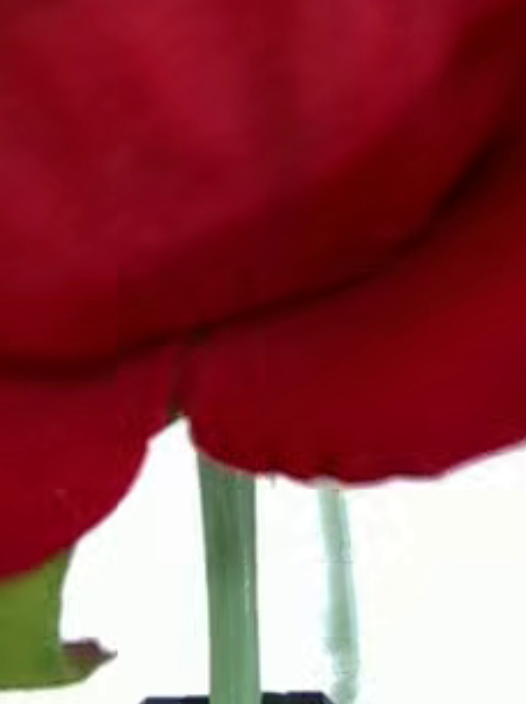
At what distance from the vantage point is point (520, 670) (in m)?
0.295

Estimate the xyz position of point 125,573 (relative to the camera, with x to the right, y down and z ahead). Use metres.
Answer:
(-0.039, 0.061, 0.258)

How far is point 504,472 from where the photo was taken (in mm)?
282

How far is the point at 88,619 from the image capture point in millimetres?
257

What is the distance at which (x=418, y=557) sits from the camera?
11.00 inches

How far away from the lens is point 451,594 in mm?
284

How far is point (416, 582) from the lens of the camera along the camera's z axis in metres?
0.280

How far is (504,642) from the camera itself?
0.291m

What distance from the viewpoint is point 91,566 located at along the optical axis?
0.838ft

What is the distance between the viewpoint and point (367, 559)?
0.275 metres
